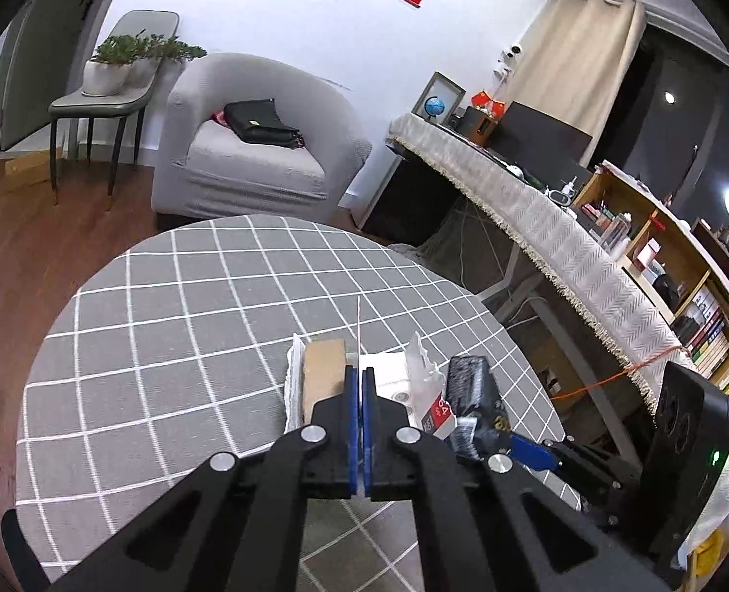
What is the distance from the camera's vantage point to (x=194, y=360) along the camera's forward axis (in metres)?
0.156

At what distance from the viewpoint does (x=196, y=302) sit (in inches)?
7.29

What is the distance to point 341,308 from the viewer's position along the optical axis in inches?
10.12

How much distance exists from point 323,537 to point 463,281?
1.550 meters

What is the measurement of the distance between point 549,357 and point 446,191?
3.439ft

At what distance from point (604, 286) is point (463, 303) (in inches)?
22.31

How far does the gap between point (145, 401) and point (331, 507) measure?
4.60 inches

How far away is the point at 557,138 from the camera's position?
42.42 inches

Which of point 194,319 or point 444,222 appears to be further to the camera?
point 444,222

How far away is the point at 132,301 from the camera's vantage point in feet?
0.509

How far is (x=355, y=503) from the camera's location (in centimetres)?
13.9

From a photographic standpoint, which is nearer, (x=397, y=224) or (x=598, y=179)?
(x=598, y=179)

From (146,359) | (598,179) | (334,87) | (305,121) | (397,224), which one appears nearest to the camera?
(146,359)

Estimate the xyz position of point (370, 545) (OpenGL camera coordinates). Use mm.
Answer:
(4, -138, -122)

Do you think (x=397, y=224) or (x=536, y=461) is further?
(x=397, y=224)

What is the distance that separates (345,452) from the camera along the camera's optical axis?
75 mm

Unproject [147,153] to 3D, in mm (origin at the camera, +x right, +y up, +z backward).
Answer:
(-1101, 732, -1088)

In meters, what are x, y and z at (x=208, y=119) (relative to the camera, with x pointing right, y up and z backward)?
(-0.624, 0.715, -0.926)

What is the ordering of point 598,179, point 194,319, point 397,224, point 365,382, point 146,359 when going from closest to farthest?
point 365,382 < point 146,359 < point 194,319 < point 598,179 < point 397,224

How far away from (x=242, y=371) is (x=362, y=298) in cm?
14.3

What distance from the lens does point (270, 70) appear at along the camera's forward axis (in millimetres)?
1006

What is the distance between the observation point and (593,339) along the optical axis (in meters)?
0.832

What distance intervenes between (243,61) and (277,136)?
461 mm
